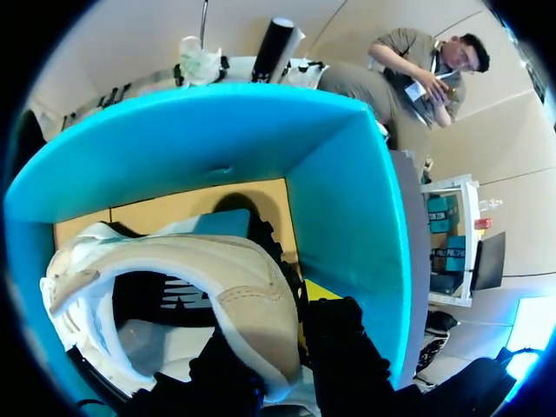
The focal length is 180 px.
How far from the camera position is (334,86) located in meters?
0.634

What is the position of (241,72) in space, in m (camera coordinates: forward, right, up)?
(0.998, -0.357, 1.020)

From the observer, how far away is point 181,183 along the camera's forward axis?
13.9 cm

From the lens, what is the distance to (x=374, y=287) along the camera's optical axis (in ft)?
0.320

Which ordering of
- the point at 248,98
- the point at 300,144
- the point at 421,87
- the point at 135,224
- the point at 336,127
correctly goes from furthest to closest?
the point at 421,87 > the point at 135,224 > the point at 300,144 > the point at 336,127 > the point at 248,98

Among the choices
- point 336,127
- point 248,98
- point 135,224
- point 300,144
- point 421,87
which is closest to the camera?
point 248,98

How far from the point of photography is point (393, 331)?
0.082m

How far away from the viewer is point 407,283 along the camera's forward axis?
78mm

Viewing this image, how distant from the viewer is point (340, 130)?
102mm

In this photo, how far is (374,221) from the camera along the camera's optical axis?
3.64 inches

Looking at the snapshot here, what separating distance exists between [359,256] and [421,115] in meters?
1.006

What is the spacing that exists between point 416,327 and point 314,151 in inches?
17.91

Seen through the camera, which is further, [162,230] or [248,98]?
[162,230]

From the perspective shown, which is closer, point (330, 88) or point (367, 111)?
point (367, 111)

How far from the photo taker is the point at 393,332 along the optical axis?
83 millimetres

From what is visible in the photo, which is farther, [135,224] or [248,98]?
[135,224]

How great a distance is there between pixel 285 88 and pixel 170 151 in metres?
0.071

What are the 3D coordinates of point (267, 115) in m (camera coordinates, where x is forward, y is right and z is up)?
(0.078, -0.011, 0.047)

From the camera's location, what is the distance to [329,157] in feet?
0.391

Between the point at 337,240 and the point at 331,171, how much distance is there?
4.9 cm

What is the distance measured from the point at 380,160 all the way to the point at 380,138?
0.012 meters

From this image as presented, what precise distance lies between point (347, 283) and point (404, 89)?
980 millimetres

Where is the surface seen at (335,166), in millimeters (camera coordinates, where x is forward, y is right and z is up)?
(115, 30, 31)
